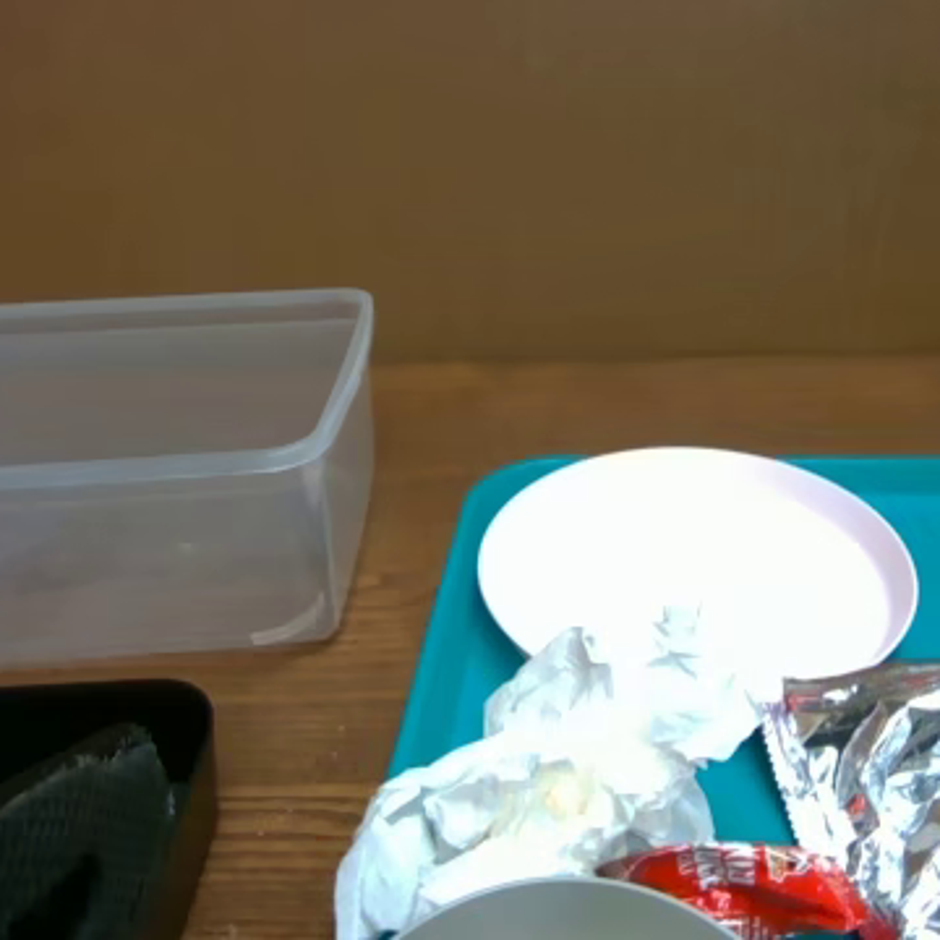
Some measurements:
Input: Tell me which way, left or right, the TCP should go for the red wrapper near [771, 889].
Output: Right, no doubt.
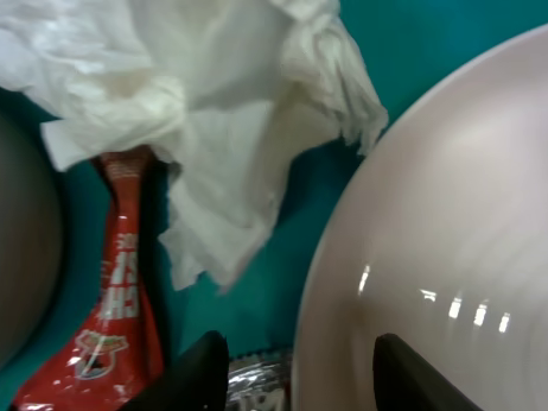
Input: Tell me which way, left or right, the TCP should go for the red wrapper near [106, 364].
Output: Left, no doubt.
